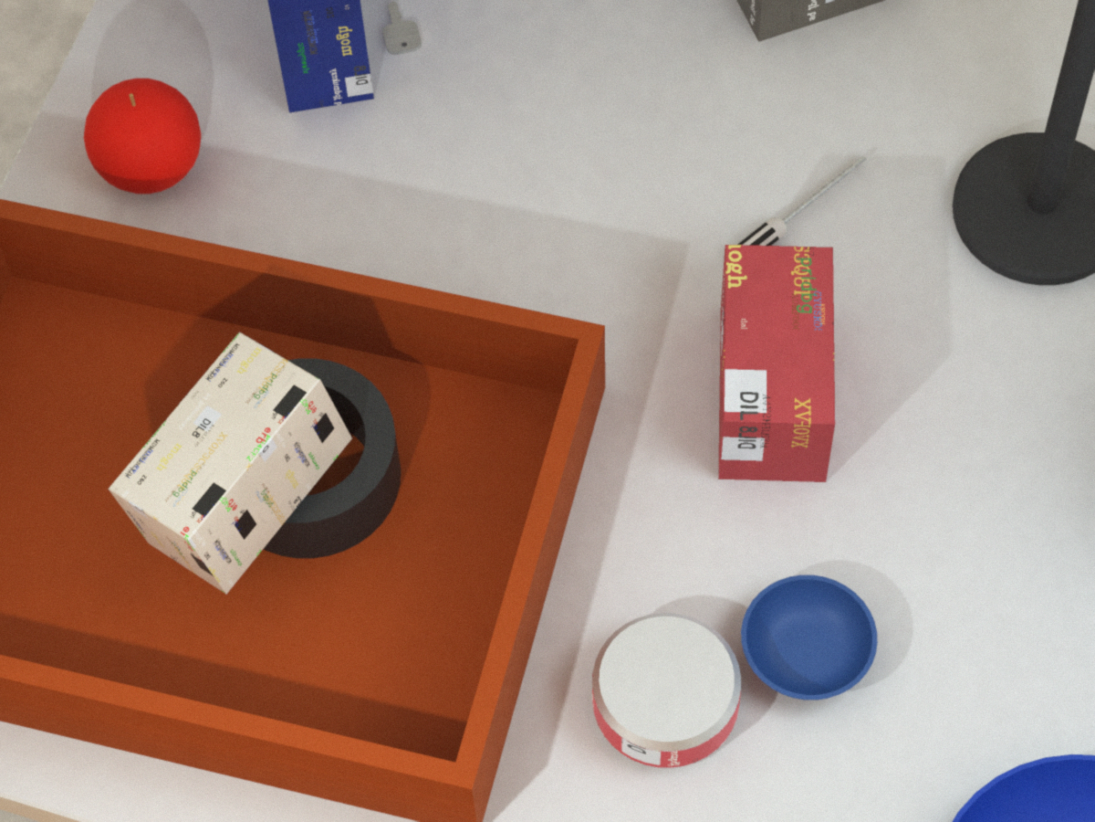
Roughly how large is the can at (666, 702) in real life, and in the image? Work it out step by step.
Real span ≈ 8.8 cm
Opposite edges: (666, 613), (666, 767)
Span in the image = 767 - 613 = 154 px
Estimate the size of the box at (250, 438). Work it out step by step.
Real span ≈ 13.4 cm
Opposite edges: (160, 550), (305, 371)
Span in the image = sqrt((305 - 160)^2 + (550 - 371)^2) = 230 px
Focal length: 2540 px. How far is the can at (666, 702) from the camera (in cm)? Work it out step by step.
Depth = focal length * real span / span in the image = 2540 * 8.8 / 154 = 145.1 cm
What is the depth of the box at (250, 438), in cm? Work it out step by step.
Depth = focal length * real span / span in the image = 2540 * 13.4 / 230 = 148.0 cm
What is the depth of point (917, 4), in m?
1.71
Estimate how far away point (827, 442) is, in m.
1.50
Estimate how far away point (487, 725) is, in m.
1.39
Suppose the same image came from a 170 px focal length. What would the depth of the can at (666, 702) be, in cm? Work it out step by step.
Depth = focal length * real span / span in the image = 170 * 8.8 / 154 = 9.7 cm
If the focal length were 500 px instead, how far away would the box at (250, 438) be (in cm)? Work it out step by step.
Depth = focal length * real span / span in the image = 500 * 13.4 / 230 = 29.1 cm
